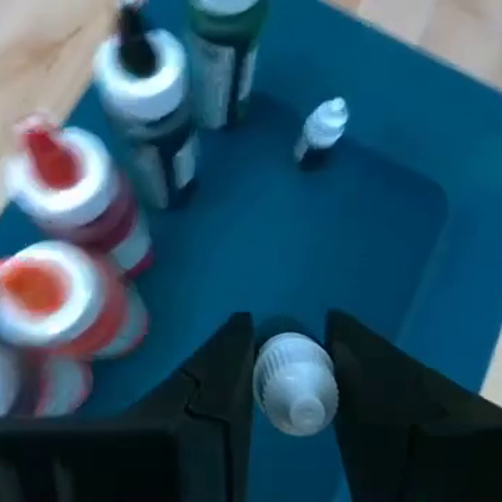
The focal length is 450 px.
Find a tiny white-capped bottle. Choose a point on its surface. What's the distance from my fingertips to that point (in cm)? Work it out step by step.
Where the fingertips would meet: at (294, 334), depth: about 11.0 cm
Tiny white-capped bottle: at (294, 384), depth: about 8.4 cm
Ahead = object depth - fingertip depth = 8.4 - 11.0 = -2.6 cm
Right of the fingertips: about -0.2 cm
Down from the fingertips: about 0.5 cm
Distance = sqrt(ahead^2 + right^2 + down^2) = sqrt((-2.6)^2 + (-0.2)^2 + 0.5^2) = 2.7 cm
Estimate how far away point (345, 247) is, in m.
0.242
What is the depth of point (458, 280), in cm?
21.6
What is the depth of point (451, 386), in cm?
6.8
